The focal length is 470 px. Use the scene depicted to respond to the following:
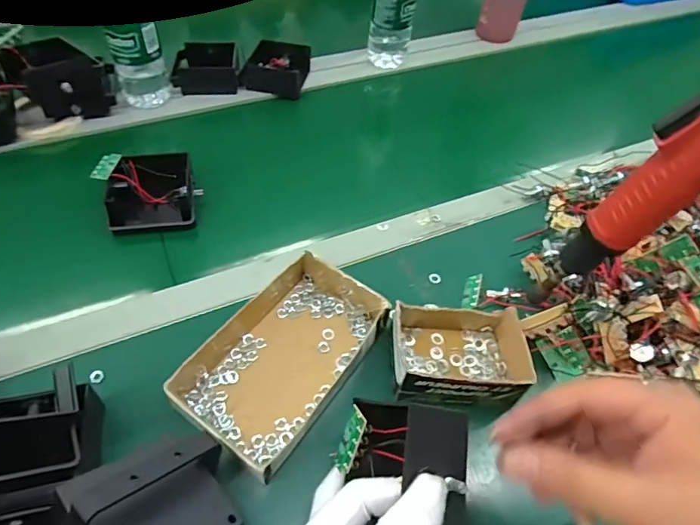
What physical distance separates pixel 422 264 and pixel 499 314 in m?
0.103

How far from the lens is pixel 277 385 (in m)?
0.393

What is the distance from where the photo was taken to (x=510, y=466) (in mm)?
252

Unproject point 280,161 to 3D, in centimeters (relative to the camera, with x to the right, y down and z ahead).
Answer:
(-11.7, -16.9, 77.4)

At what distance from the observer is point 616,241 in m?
0.321

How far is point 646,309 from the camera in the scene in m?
0.414

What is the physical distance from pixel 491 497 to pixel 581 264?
18.7 cm

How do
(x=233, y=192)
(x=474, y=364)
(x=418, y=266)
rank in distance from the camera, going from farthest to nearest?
(x=233, y=192)
(x=418, y=266)
(x=474, y=364)

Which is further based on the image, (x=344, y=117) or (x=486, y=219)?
(x=344, y=117)

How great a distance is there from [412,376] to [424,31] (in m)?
1.175

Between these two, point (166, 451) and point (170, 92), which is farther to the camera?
point (170, 92)

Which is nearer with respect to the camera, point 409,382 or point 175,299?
point 409,382

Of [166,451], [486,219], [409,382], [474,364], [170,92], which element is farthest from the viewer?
[170,92]

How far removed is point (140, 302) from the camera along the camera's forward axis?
1.459 feet

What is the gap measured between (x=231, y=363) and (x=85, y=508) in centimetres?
16.9

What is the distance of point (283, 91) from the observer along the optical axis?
0.685 meters

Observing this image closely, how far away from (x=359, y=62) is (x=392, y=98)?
0.417ft

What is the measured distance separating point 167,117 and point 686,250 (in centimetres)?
61.5

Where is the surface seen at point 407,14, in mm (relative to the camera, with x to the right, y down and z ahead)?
(84, -367, 696)

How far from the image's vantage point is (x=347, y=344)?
42.2 centimetres

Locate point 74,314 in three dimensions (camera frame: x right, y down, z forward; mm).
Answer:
(-260, 49, 424)

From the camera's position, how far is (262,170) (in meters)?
0.768

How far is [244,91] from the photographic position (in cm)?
67.8
